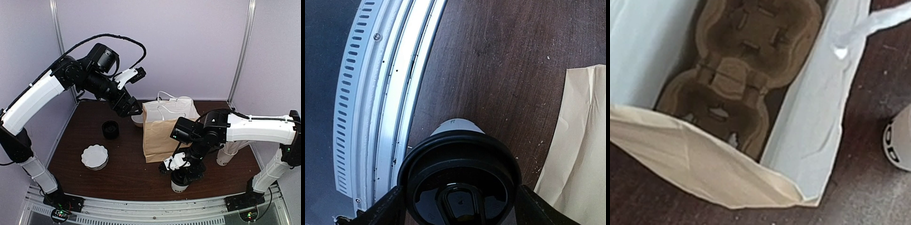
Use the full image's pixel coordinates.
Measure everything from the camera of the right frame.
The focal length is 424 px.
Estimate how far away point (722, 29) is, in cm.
41.5
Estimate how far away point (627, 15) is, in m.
0.246
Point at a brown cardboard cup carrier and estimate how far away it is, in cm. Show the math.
Location: (746, 49)
Opposite edges: (695, 33), (793, 79)
Span in the image = √((793 - 695)² + (79 - 33)²) = 108 px
True span ≈ 10.1 cm
Depth = focal length · true span / span in the image = 424 · 10.1 / 108 = 39.7 cm
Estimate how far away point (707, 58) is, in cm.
40.1
